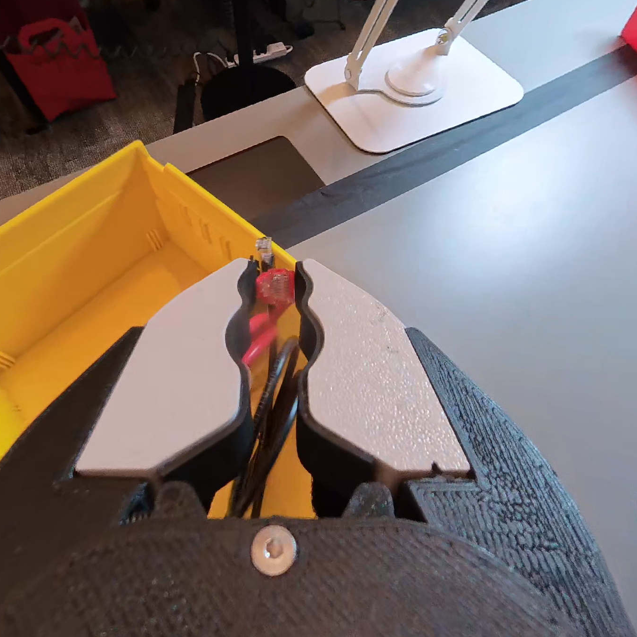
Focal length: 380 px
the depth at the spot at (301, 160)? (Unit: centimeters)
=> 40.0 centimeters
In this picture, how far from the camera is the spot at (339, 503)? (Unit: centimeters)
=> 26.5 centimeters
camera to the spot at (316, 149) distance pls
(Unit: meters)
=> 0.408 meters
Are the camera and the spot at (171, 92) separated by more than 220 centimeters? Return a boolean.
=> False
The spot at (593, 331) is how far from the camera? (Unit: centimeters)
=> 34.7 centimeters
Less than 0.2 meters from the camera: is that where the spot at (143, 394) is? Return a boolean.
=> True
